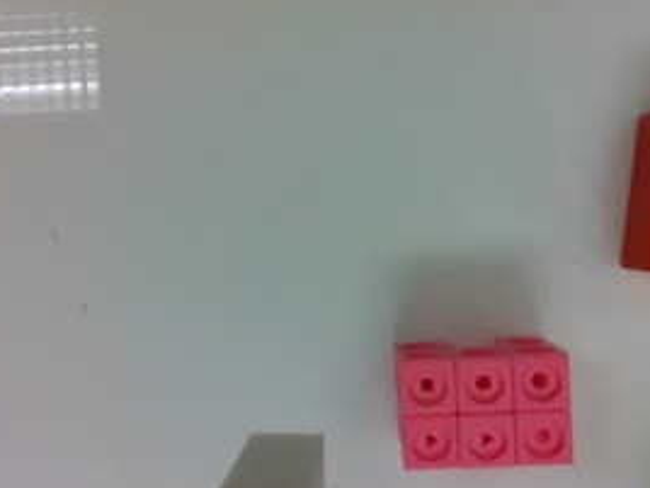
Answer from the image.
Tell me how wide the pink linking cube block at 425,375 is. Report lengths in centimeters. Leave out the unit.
2.0
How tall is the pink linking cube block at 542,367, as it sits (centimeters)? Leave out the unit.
3.8
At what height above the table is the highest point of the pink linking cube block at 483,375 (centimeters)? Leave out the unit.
3.8
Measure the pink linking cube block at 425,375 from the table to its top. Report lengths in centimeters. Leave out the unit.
3.8
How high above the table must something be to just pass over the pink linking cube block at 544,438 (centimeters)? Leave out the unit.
3.9
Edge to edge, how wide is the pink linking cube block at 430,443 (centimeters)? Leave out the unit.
1.8
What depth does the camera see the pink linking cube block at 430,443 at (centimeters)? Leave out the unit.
26.1
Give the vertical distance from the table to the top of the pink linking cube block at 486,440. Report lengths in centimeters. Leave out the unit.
3.9
